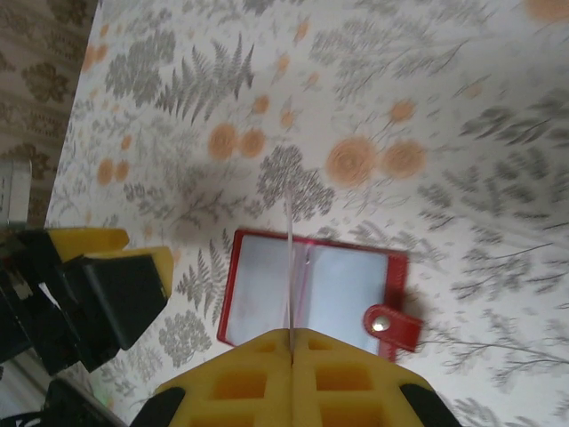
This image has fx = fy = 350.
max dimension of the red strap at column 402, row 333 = 35 mm
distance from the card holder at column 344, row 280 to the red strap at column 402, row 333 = 57 mm
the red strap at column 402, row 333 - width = 21 mm
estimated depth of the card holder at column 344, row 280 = 261 mm
